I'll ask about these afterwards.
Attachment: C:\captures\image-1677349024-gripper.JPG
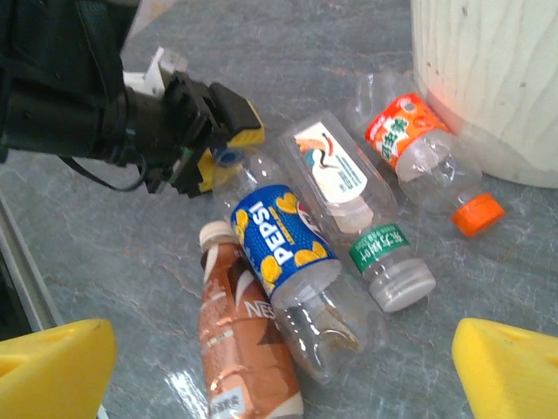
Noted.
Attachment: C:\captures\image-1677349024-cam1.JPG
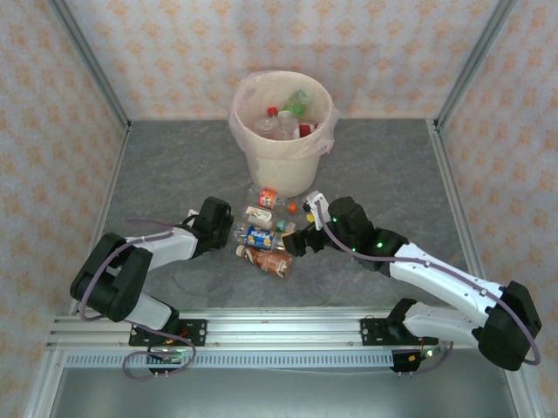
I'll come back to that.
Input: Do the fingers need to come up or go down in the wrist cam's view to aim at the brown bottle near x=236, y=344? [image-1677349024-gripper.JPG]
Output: Down
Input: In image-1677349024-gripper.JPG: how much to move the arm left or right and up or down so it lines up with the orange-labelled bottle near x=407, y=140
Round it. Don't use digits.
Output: Four inches to the right, then zero inches up
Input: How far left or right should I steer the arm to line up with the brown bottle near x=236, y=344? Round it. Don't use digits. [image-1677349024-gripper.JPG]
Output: One inch to the left
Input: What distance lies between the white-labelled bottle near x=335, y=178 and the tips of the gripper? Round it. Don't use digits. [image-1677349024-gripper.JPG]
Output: Seven inches
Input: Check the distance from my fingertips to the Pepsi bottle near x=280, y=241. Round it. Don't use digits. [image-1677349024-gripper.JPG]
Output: Six inches
